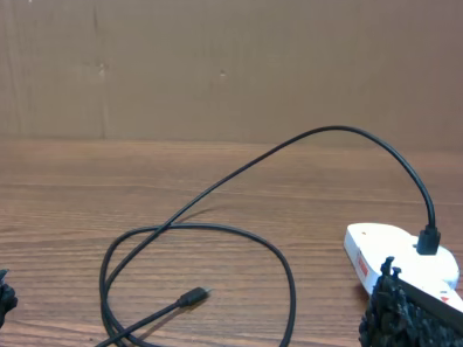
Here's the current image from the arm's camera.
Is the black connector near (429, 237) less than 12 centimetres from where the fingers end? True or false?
False.
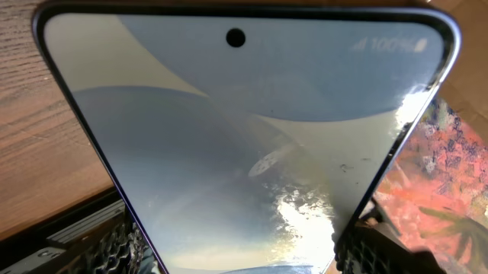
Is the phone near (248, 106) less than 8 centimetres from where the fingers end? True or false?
True.
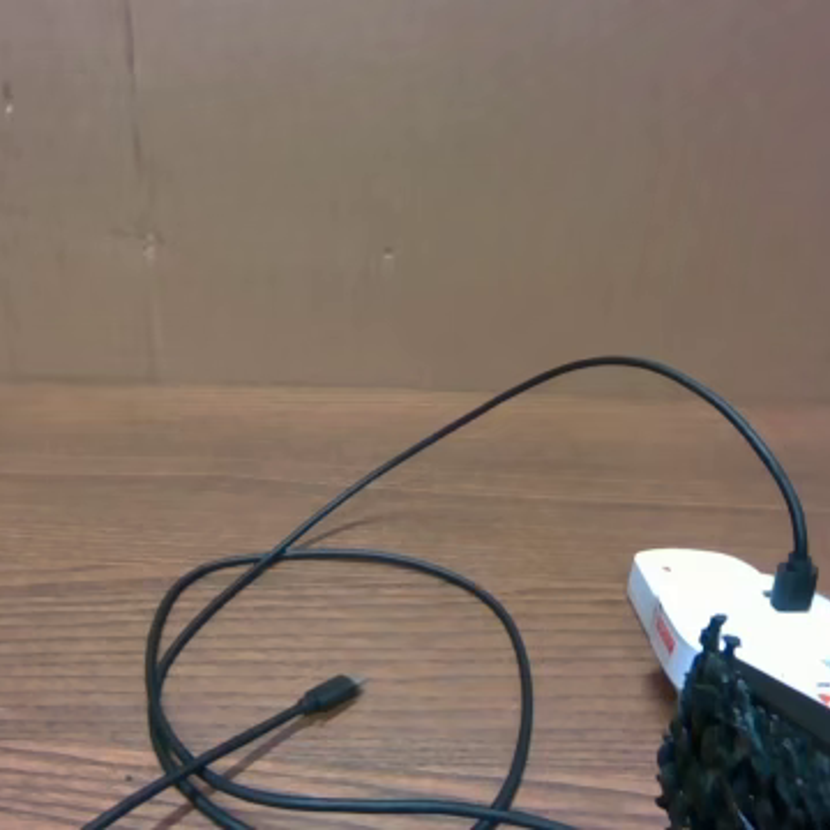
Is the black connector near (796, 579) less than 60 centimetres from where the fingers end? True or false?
True.
